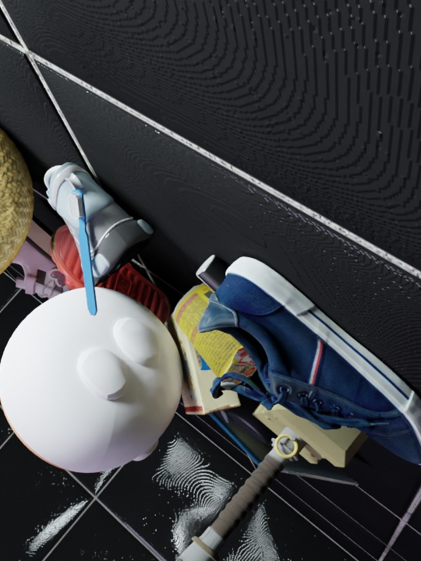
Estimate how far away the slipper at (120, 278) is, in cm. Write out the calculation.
Edges: (51, 248), (170, 315)
Actual size across the view ≈ 22.1 cm
Apparent size = √((170 − 51)² + (315 − 248)²) = 137 px
Focal length ≈ 720 px
Depth = focal length × actual size ÷ apparent size = 720 × 22.1 ÷ 137 = 116.1 cm
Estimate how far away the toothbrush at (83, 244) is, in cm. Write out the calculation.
Edges: (76, 189), (92, 316)
Actual size across the view ≈ 15.7 cm
Apparent size = √((92 − 76)² + (316 − 189)²) = 128 px
Depth = focal length × actual size ÷ apparent size = 720 × 15.7 ÷ 128 = 88.3 cm
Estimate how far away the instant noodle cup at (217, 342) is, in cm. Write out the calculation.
Edges: (195, 285), (248, 377)
Actual size across the view ≈ 13.4 cm
Apparent size = √((248 − 195)² + (377 − 285)²) = 106 px
Depth = focal length × actual size ÷ apparent size = 720 × 13.4 ÷ 106 = 91.0 cm
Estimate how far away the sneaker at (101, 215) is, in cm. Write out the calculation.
Edges: (66, 162), (125, 262)
Actual size across the view ≈ 16.0 cm
Apparent size = √((125 − 66)² + (262 − 162)²) = 116 px
Depth = focal length × actual size ÷ apparent size = 720 × 16.0 ÷ 116 = 99.3 cm
